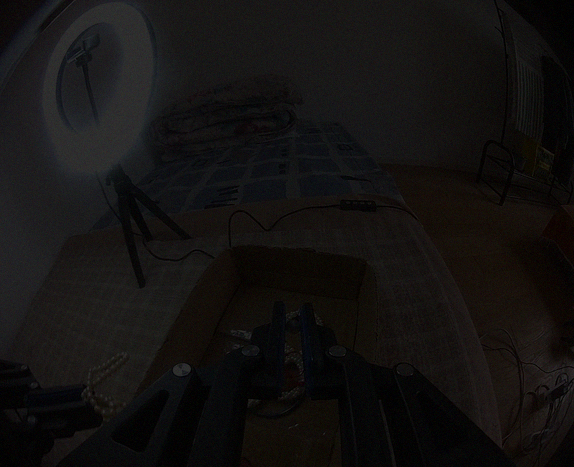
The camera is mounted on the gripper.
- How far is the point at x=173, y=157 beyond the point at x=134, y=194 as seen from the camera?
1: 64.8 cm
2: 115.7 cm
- 1
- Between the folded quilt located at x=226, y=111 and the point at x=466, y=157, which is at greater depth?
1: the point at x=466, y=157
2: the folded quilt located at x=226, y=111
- 1
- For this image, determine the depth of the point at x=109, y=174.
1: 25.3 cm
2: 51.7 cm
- 1
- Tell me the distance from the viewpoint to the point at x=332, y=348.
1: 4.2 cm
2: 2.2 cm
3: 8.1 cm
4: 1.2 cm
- 3
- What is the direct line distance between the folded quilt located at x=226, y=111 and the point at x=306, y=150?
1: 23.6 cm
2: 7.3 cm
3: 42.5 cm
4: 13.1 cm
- 3
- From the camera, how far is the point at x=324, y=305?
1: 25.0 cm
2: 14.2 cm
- 1
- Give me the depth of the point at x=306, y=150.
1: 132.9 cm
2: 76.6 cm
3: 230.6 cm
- 2
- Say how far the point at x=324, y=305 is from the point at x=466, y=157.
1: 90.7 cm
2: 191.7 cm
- 2
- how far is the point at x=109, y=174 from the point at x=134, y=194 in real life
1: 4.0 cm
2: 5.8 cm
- 2
